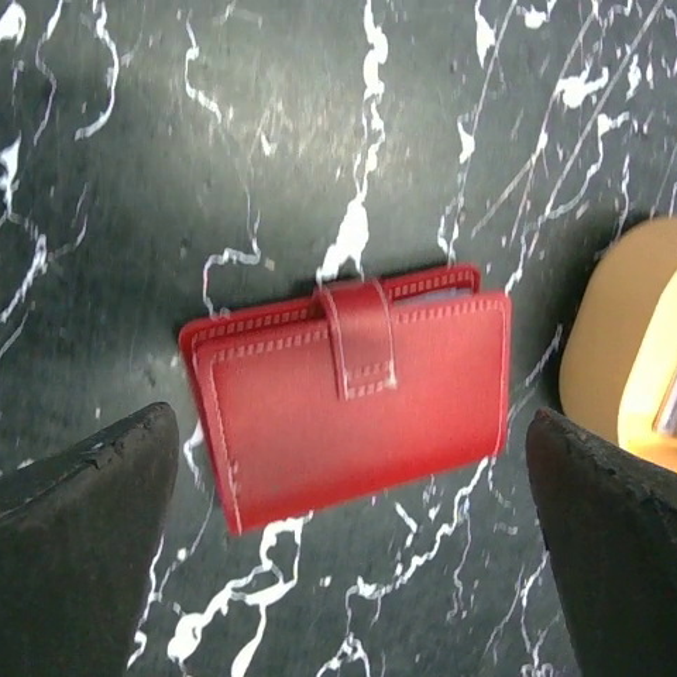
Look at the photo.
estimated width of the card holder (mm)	105
